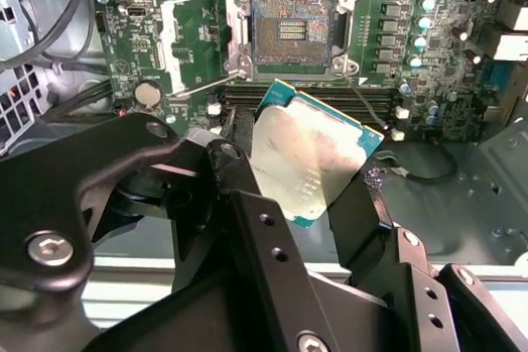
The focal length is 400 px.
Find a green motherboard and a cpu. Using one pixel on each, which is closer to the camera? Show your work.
Green motherboard: pixel (434, 51), depth ≈ 29.6 cm
Cpu: pixel (308, 166), depth ≈ 14.3 cm
Depths: 14.3 < 29.6
Answer: cpu
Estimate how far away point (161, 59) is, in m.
0.30
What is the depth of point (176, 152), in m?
0.11
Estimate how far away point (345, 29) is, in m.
0.29
